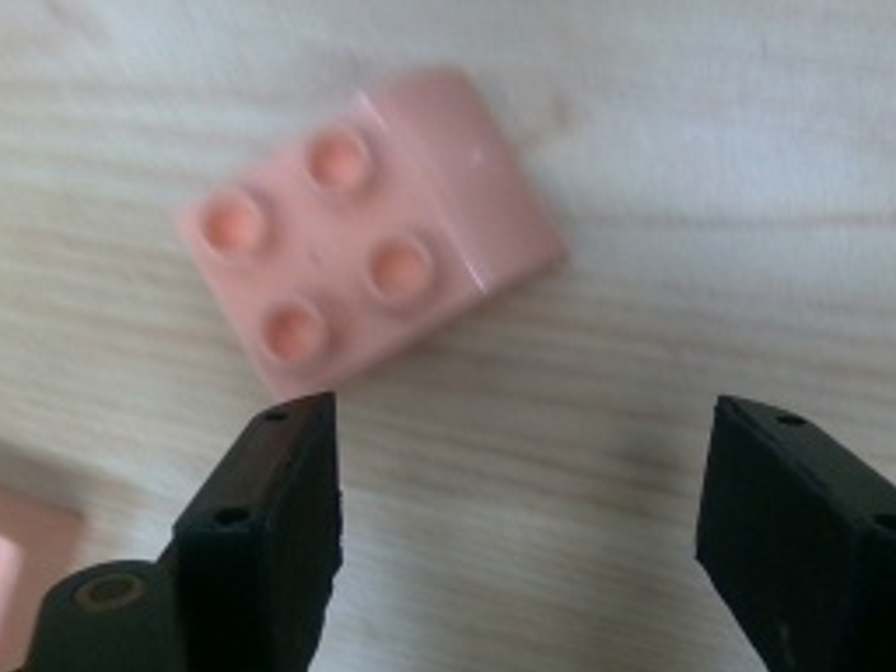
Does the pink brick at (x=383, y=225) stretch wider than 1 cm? yep
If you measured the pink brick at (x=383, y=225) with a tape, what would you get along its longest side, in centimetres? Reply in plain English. The length of the pink brick at (x=383, y=225) is about 5.2 cm.
